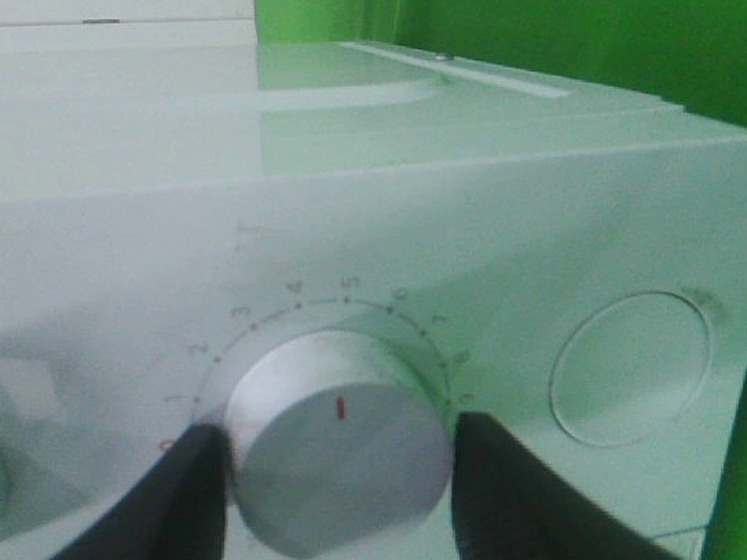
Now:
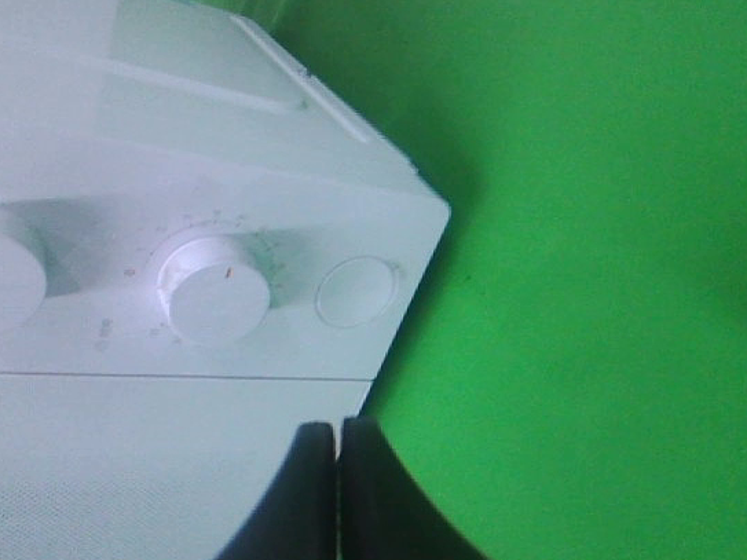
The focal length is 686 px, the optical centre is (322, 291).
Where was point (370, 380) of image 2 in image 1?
[702, 527]
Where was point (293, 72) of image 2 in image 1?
[427, 61]
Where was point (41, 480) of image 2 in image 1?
out of view
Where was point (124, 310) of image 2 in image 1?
hidden
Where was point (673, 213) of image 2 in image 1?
out of view
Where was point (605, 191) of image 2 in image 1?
out of view
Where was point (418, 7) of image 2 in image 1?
out of view
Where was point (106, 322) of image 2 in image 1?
hidden
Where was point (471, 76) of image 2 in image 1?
out of view
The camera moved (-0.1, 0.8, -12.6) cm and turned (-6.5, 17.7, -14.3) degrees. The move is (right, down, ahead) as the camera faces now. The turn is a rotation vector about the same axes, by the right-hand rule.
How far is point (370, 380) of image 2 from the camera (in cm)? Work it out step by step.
Match in image 1: (702, 527)
Lens distortion: small
Corrected for the turn = (702, 527) rotated by (6.5, -17.7, 14.3) degrees = (403, 475)
Disparity in y = 475 - 380 = 95 px
Pixels from centre = 475 - 291 = 184 px
Depth = (focal length × move down - pixels from centre × move ahead) / disparity = (686 × 0.8 - 184 × (-12.6)) / 95 = (548.8 - (-2318.4)) / 95 = 2867.2 / 95 = 30.2 cm
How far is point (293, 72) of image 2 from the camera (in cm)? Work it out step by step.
Match in image 1: (427, 61)
Lens distortion: small
Corrected for the turn = (427, 61) rotated by (6.5, -17.7, 14.3) degrees = (281, -18)
Disparity in y = -18 - 72 = -90 px
Pixels from centre = -18 - 291 = -309 px
Depth = (focal length × move down - pixels from centre × move ahead) / disparity = (686 × 0.8 - (-309) × (-12.6)) / (-90) = (548.8 - 3893.4) / (-90) = -3344.6 / (-90) = 37.2 cm
